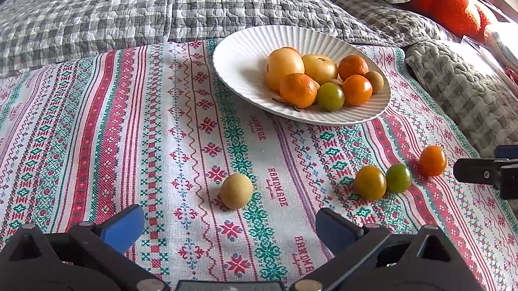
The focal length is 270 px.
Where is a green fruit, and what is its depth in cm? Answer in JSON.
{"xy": [331, 94], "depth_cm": 25.0}
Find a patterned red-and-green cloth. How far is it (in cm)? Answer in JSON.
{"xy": [57, 146], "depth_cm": 24.0}
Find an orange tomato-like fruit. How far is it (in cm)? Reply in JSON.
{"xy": [357, 88], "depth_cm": 25.2}
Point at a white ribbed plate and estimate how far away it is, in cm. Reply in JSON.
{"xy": [239, 59], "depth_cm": 31.4}
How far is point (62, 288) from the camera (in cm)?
5.2
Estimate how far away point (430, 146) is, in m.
0.229
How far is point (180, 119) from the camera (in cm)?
27.0
